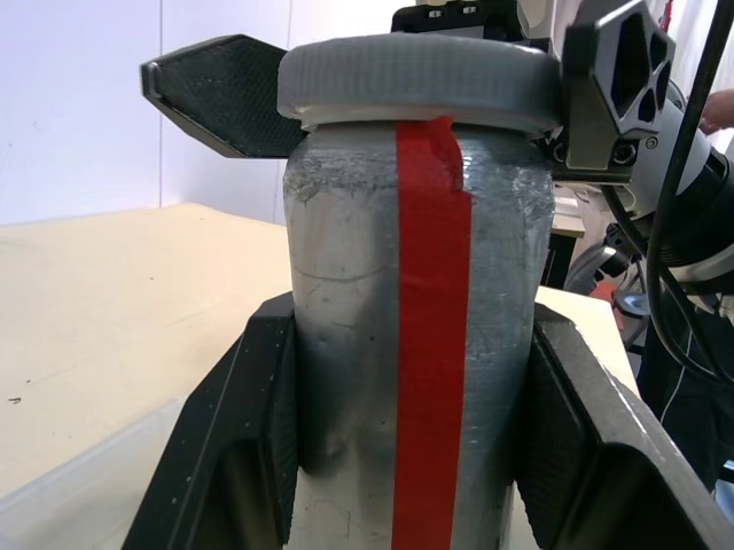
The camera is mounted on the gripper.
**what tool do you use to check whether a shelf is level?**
a spirit level

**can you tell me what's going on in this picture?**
a gripper's black fingers are holding a scuffed, silvery-grey container with a ridged top, with a pale tabletop and more robot hardware behind it.

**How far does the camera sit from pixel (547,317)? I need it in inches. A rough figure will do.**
3

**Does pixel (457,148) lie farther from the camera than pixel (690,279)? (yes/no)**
No

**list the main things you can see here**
grey container, red strip, black gripper fingers, table, cables, robot arm

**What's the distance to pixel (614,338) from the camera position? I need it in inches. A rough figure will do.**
20

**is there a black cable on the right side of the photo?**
yes, there is

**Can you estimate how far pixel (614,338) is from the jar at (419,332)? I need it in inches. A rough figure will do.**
21

